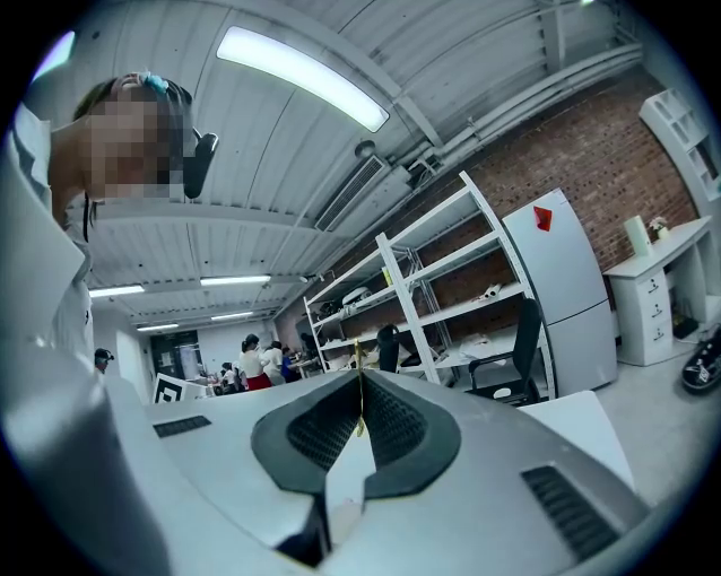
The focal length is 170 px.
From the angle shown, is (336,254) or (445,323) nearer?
(445,323)

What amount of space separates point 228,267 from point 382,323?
3.034 meters

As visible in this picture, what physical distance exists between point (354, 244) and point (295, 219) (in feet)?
3.582

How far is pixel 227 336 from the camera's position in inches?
196.33

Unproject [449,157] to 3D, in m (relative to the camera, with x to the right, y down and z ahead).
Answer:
(0.960, -1.416, 1.451)

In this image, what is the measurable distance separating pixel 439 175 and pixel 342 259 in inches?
84.98

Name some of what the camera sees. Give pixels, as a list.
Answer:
- spoon handle (362, 393)

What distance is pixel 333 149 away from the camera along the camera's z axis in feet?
4.889

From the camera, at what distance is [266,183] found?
159.7 centimetres

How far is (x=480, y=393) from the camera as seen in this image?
0.928 metres

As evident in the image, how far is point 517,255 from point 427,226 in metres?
0.851

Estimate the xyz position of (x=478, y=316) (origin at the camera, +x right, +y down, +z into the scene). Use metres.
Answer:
(1.306, 0.323, 1.654)

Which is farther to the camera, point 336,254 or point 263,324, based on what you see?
point 263,324

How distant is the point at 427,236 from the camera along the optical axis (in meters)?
1.838

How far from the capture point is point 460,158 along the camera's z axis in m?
1.547

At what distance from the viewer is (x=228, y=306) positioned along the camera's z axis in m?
4.476

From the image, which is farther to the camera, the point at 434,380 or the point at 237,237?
the point at 237,237

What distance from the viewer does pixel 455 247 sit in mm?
1787
